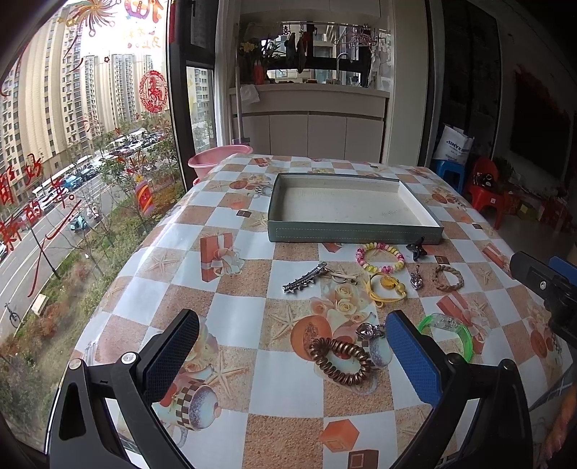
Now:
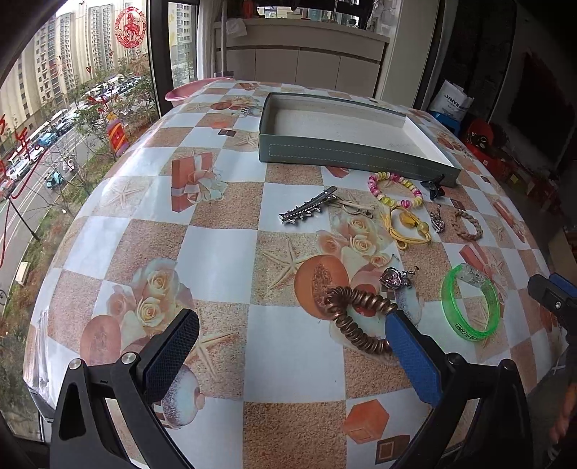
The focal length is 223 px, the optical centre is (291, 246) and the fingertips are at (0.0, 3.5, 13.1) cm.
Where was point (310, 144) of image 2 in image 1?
[309, 226]
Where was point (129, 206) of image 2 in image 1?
[168, 274]
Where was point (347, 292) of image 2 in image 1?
[327, 341]
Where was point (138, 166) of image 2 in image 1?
[172, 240]
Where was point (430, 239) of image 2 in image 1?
[406, 296]
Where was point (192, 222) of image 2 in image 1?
[217, 290]
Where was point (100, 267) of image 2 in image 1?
[146, 317]
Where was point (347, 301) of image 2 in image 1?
[328, 348]
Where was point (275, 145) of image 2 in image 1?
[280, 229]
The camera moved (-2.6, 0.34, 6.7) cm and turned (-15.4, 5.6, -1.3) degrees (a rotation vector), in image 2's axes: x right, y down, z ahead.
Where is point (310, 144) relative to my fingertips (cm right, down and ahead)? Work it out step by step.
In image 1: (309, 226)
Lens distortion: too large to triangulate
Depth ≈ 23.1 cm
Right of the camera ≈ 2.2 cm
Down from the camera ≈ -11.5 cm
From the fingertips = (right, down, depth) − fingertips = (2.2, -11.5, 23.1) − (0.0, 3.5, 13.1) = (2.2, -15.0, 10.0) cm
Between the fingers? no
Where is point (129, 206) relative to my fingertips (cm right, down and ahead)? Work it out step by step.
In image 1: (168, 274)
Lens distortion: too large to triangulate
Depth ≈ 18.0 cm
Right of the camera ≈ -16.4 cm
Down from the camera ≈ -4.1 cm
From the fingertips = (right, down, depth) − fingertips = (-16.4, -4.1, 18.0) − (0.0, 3.5, 13.1) = (-16.4, -7.6, 4.9) cm
Between the fingers? no
